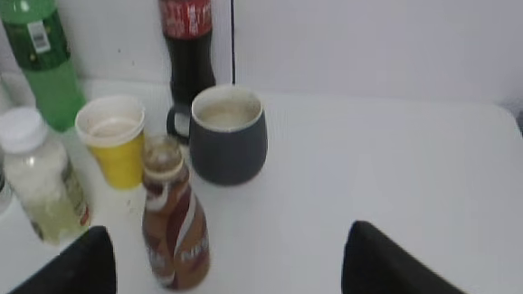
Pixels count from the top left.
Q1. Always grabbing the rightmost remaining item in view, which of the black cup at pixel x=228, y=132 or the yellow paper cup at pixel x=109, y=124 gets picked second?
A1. the yellow paper cup

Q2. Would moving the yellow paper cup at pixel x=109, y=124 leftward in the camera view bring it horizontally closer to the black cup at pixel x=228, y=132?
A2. no

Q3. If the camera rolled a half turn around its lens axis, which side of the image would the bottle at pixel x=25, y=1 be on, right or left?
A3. right

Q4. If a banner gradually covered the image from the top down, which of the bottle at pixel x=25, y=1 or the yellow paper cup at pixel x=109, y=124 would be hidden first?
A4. the bottle

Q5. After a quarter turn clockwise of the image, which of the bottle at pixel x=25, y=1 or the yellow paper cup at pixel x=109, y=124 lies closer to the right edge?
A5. the bottle

